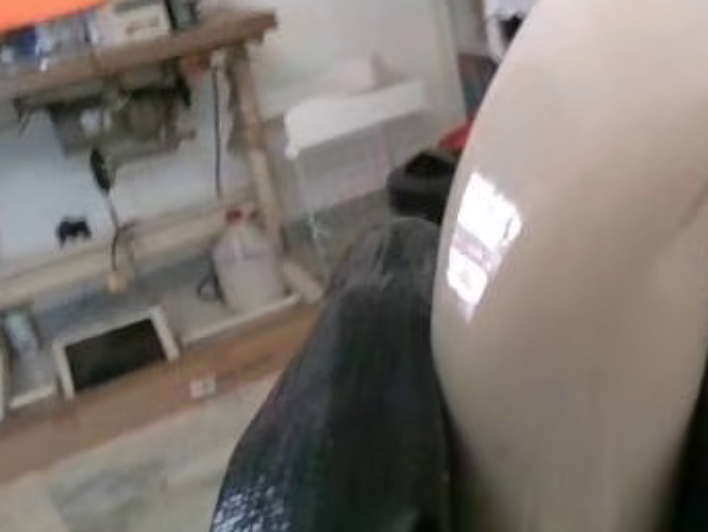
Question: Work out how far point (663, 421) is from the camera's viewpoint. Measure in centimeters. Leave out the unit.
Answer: 6.1

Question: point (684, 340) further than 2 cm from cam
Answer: Yes.

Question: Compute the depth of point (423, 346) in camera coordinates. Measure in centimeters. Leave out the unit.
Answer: 6.8

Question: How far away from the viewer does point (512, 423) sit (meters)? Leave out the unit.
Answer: 0.062

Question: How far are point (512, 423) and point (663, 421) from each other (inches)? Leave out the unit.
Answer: 0.4

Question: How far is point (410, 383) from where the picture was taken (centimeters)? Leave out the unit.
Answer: 6.5

